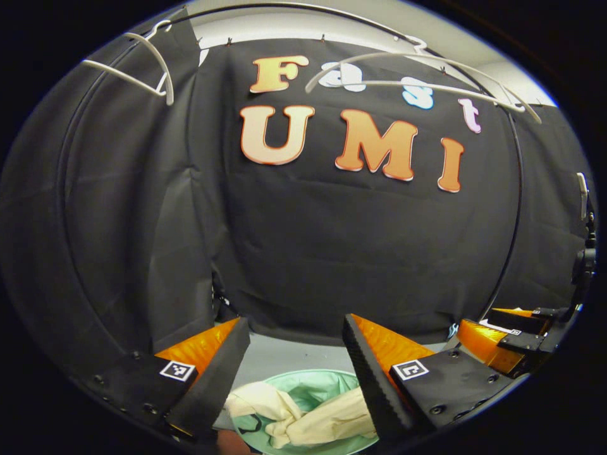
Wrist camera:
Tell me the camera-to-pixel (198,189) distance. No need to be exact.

~84 cm.

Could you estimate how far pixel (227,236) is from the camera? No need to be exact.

~96 cm.

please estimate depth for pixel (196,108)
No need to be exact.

~71 cm.

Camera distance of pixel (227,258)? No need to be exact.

~99 cm.

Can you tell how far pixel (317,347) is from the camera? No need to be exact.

~103 cm.

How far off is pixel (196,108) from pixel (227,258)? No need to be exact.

~90 cm.

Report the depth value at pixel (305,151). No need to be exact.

~77 cm.

